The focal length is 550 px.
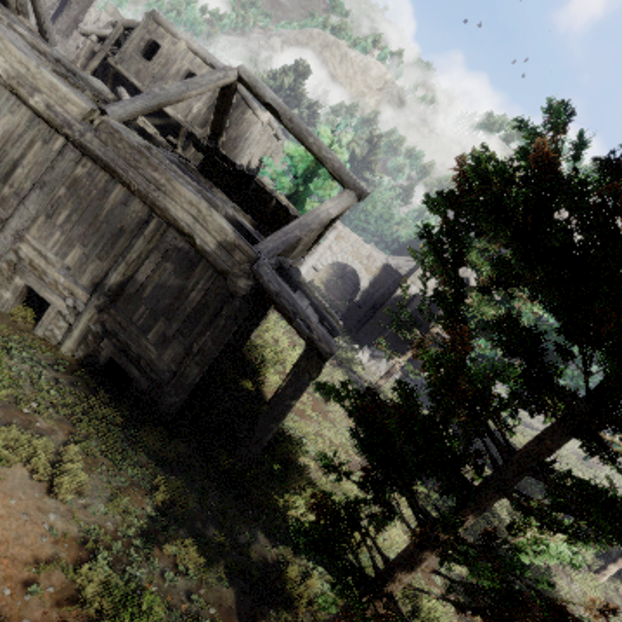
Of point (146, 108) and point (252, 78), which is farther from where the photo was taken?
point (252, 78)

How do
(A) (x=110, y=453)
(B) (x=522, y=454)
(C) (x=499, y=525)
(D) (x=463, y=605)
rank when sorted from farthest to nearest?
(C) (x=499, y=525) → (A) (x=110, y=453) → (D) (x=463, y=605) → (B) (x=522, y=454)

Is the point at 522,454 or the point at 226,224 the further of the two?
the point at 226,224

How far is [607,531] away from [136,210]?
31.8ft

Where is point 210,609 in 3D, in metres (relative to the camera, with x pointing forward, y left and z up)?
(7.83, 1.50, -4.41)

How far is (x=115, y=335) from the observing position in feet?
37.6

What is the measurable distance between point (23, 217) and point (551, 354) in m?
24.1

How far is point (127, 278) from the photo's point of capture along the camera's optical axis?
1137 centimetres

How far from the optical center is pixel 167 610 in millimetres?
7230

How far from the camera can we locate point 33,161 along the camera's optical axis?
1136 centimetres

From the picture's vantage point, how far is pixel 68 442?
8.34m

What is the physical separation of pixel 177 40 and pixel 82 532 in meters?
24.8

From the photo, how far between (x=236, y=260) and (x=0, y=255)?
5.14 m

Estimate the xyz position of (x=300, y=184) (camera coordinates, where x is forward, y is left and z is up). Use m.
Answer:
(29.12, 0.70, 6.46)

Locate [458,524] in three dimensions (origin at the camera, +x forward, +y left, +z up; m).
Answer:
(5.02, -1.29, -1.91)

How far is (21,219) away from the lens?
11.3 metres

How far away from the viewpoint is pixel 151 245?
11.3 m

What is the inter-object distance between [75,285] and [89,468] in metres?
4.59

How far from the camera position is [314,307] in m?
13.4

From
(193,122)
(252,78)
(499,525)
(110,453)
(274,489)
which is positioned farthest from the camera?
(193,122)

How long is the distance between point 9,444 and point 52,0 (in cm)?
4563

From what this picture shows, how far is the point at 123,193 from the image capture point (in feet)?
37.2

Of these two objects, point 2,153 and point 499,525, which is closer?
point 2,153
